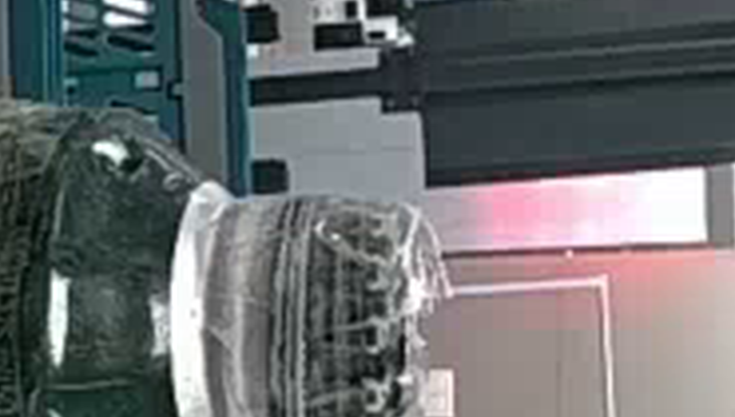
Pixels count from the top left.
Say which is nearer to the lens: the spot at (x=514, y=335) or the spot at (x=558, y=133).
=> The spot at (x=558, y=133)
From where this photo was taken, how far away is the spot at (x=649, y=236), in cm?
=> 222 cm
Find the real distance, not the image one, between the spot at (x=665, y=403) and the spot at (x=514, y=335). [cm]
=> 40 cm
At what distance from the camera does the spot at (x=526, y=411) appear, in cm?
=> 217 cm
